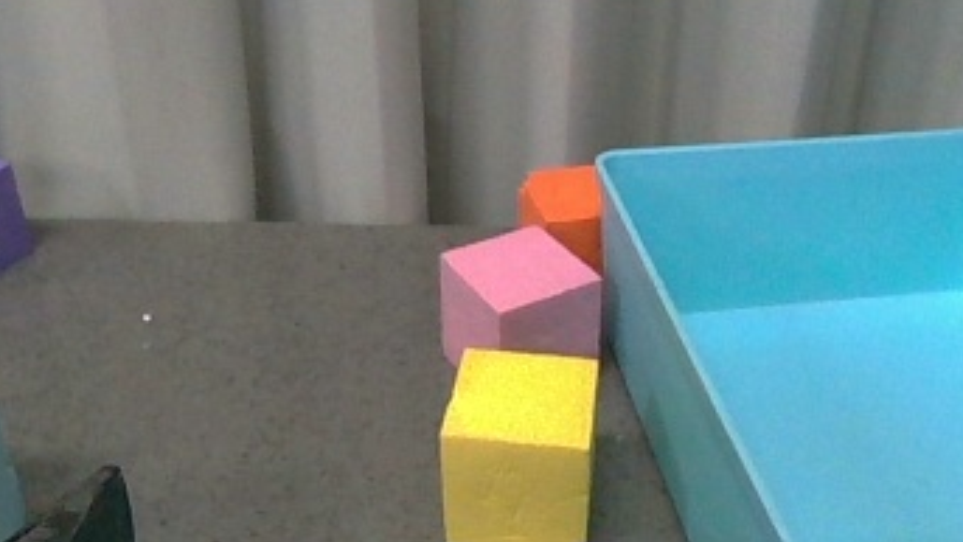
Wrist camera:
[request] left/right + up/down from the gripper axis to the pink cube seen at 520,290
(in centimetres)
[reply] Right: 1.2 cm, down: 21.3 cm.
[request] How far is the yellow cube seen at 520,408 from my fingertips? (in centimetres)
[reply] approx 34.7 cm
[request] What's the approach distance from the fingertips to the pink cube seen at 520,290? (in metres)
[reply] 0.372 m.
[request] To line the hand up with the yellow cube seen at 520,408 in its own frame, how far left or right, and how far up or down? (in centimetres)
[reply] Right: 0.9 cm, down: 20.8 cm.
